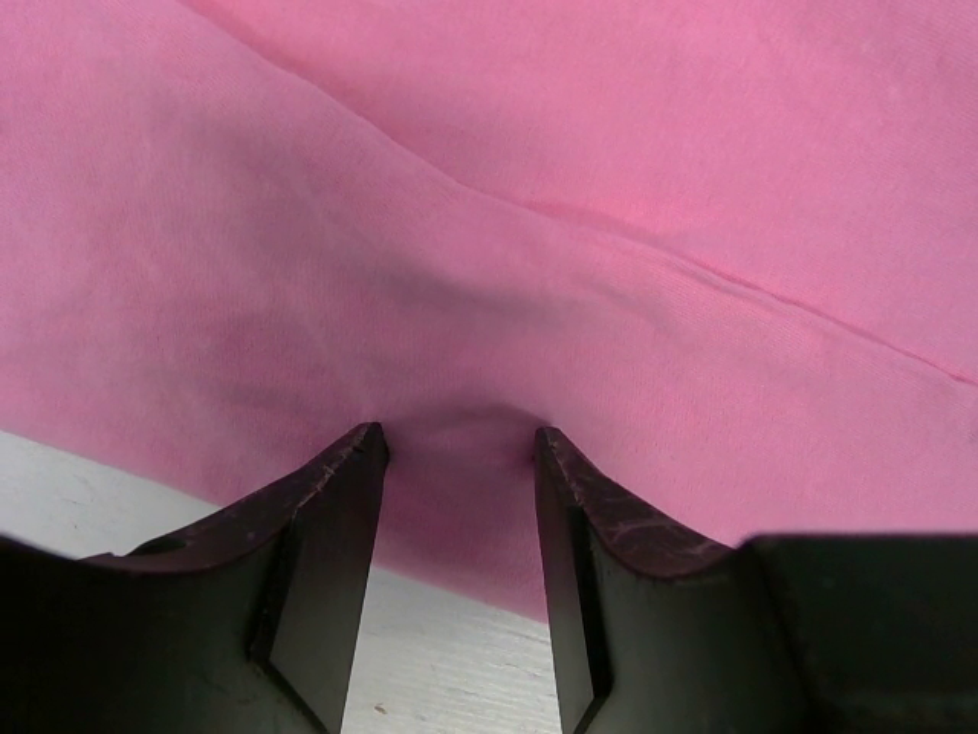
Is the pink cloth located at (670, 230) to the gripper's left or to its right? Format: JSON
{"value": "right"}
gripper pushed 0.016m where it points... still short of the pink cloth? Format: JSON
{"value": true}
